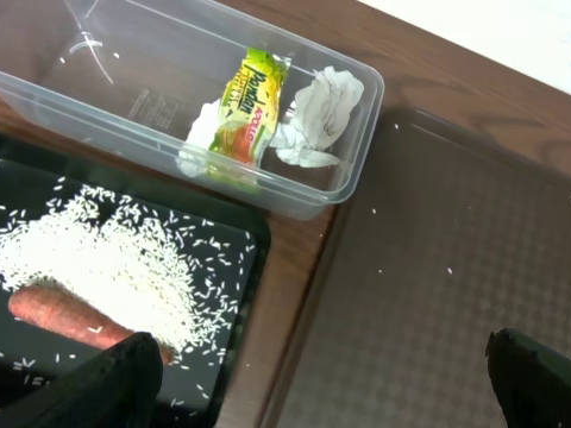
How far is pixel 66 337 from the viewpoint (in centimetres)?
33.0

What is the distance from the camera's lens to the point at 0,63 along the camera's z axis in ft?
1.144

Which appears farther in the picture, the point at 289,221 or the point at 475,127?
the point at 475,127

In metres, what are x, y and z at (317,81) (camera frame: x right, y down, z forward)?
(0.029, -0.118, 0.342)

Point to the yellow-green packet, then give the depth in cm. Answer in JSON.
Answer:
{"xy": [250, 101], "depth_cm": 36.1}

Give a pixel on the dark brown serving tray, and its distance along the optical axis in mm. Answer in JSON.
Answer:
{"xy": [475, 238], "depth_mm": 398}

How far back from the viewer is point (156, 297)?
346 millimetres

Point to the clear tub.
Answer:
(57, 71)

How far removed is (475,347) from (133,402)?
1.193 feet

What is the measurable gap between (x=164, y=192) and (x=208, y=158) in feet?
0.303

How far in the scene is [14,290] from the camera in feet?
1.103

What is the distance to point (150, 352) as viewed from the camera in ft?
0.318

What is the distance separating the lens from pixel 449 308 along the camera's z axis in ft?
1.220

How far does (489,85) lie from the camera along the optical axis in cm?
46.4

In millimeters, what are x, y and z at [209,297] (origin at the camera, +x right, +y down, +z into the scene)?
(-66, 75, 351)

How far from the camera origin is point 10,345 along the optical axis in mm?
325

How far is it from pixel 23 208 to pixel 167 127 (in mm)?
142

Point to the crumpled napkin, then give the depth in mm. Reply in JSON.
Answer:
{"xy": [319, 113], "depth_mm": 354}

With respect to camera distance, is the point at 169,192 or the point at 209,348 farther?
the point at 169,192

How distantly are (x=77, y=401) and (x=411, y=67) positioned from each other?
1.569ft

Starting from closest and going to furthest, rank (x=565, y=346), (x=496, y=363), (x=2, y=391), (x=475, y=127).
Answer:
(x=496, y=363)
(x=2, y=391)
(x=565, y=346)
(x=475, y=127)
